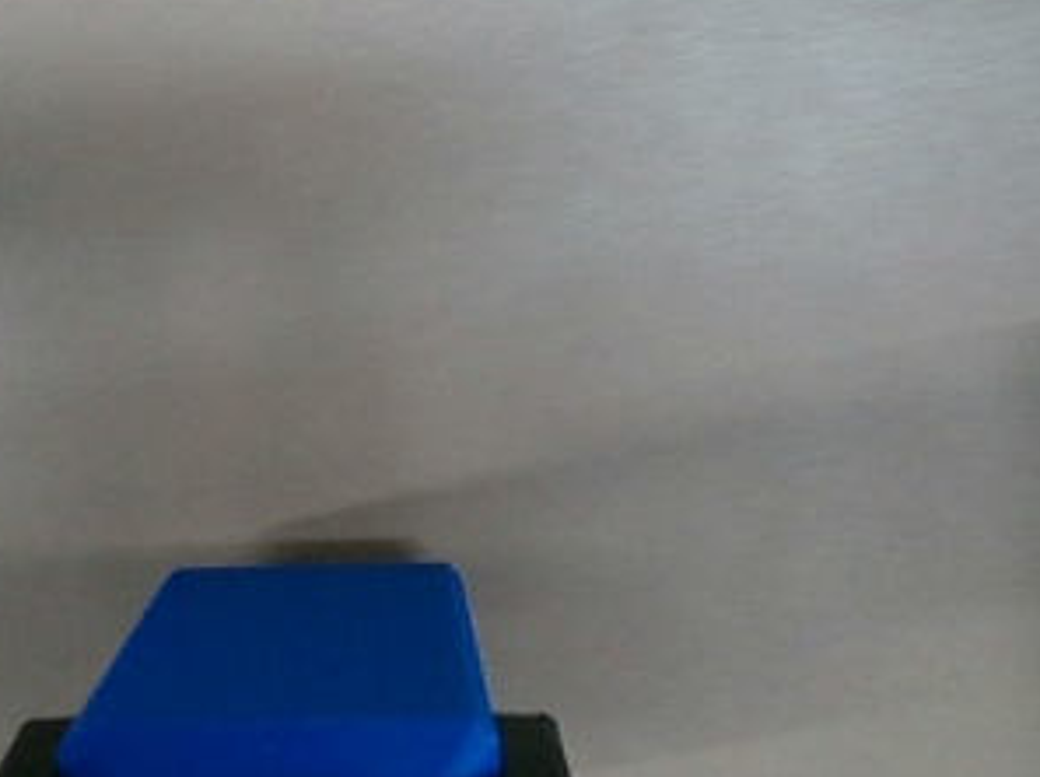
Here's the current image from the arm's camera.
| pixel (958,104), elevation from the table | 0.0 in |
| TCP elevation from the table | 2.6 in |
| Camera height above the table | 8.4 in |
